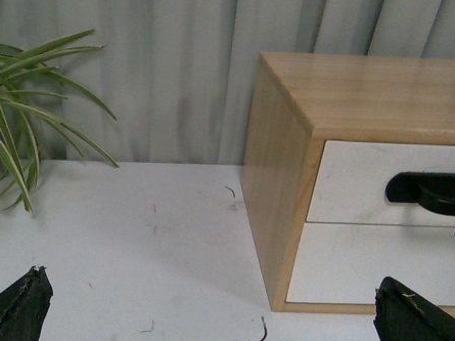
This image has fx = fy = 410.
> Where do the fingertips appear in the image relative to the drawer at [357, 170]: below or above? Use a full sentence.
In the image, the fingertips are below the drawer at [357, 170].
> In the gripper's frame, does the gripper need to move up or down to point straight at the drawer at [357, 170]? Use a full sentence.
To aim directly at the drawer at [357, 170], the end effector must shift, in its own frame, down.
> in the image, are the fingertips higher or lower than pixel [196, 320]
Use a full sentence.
The fingertips are higher in the image.
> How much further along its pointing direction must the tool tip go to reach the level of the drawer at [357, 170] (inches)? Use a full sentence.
Moving straight along its axis, the tool tip reaches the level of the drawer at [357, 170] after 8.7in.
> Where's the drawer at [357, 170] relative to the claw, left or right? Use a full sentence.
Compared with the jaws, the drawer at [357, 170] is off to the right.
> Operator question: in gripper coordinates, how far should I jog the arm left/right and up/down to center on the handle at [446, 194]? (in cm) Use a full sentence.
The in-plane displacement from the gripper axis to the handle at [446, 194] amounts to 21.6cm to the right and 10.0cm down.
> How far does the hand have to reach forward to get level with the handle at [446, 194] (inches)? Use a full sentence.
Measured along the approach axis, the fingertips are short of the handle at [446, 194] by 8.0in.
